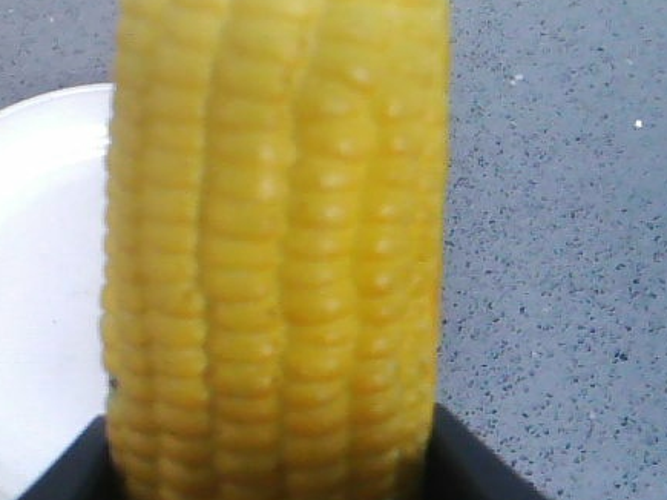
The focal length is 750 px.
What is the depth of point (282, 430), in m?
0.093
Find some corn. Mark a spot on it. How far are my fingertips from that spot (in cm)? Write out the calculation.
Where the fingertips would meet: pixel (267, 459), depth ≈ 12.0 cm
Corn: pixel (278, 160), depth ≈ 8.7 cm
Forward = object depth − fingertip depth = 8.7 − 12.0 = -3.3 cm
Right of the fingertips ≈ 0.1 cm
Down from the fingertips ≈ -4.3 cm
Distance = √(forward² + right² + down²) = √((-3.3)² + 0.1² + (-4.3)²) = 5.4 cm
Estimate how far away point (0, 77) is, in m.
0.360
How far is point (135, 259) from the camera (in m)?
0.093
